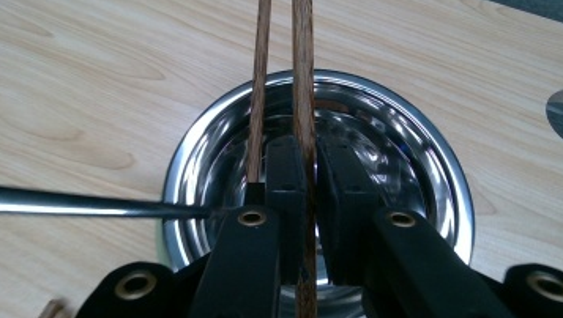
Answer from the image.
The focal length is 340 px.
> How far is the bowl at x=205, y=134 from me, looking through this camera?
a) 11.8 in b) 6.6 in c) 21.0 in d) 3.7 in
b
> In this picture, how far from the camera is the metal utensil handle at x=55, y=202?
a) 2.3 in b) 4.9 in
b
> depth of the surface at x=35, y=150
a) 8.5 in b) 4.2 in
a
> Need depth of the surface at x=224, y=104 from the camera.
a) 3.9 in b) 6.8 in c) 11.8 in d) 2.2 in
b
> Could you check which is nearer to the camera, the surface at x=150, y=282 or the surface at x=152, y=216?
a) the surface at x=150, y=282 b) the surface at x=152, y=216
a
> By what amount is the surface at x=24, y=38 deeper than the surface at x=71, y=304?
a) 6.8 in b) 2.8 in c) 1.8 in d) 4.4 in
b
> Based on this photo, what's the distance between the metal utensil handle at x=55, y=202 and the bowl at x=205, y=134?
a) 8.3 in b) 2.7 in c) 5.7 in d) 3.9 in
b
